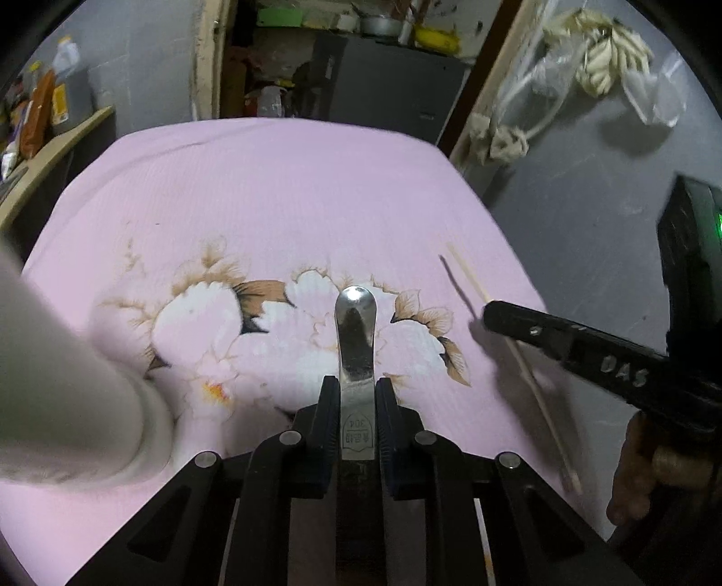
[request] Give me the difference in range between the surface at (227, 141) and the surface at (141, 420), the first being farther. (in cm) No need to be exact. Digits only.
[reply] 13
[request] How far from the camera would you say the surface at (367, 207) is? (in cm) No need to be exact. Digits only.
[reply] 21
[request] Tell which is farther away: the surface at (168, 127) or the surface at (300, 363).
[reply] surface at (168, 127)
[request] Estimate how far from the lens the surface at (441, 242) is. (in cm) No need to be exact. Digits only.
[reply] 21
